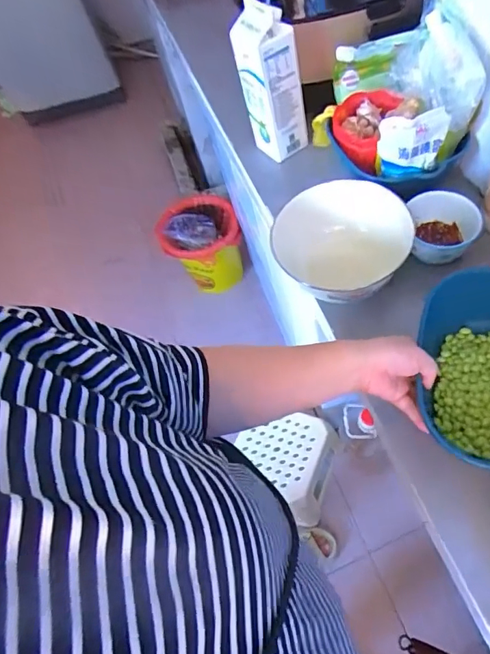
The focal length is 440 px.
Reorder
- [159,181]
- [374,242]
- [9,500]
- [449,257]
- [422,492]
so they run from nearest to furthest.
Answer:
[9,500], [422,492], [449,257], [374,242], [159,181]

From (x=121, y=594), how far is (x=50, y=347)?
14.7 centimetres

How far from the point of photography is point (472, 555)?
445mm

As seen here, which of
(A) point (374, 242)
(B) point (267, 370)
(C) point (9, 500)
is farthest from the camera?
(A) point (374, 242)

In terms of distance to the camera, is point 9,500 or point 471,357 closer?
point 9,500

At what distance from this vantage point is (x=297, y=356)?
0.447m

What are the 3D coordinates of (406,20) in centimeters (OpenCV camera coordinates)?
(27.4, -49.4, 71.1)

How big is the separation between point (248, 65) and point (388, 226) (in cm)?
32.5

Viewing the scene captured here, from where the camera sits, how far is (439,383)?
51.8cm

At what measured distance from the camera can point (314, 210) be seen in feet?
2.214

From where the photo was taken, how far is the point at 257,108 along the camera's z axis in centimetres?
77.8

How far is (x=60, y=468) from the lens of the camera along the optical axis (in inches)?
8.60

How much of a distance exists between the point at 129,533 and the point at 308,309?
1012 millimetres

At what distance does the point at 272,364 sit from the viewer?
443mm

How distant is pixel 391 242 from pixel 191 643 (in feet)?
1.960

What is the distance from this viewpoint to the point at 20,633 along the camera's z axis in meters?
0.166

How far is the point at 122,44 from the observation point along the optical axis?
2.282m

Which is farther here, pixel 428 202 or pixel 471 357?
pixel 428 202

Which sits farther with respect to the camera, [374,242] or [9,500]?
[374,242]

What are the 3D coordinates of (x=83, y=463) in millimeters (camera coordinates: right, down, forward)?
(-73, 67, 225)

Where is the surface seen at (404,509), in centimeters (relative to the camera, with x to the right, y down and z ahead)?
(44.6, 50.2, 110.2)

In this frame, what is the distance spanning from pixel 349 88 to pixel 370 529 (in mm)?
1046

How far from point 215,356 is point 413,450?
0.295 metres
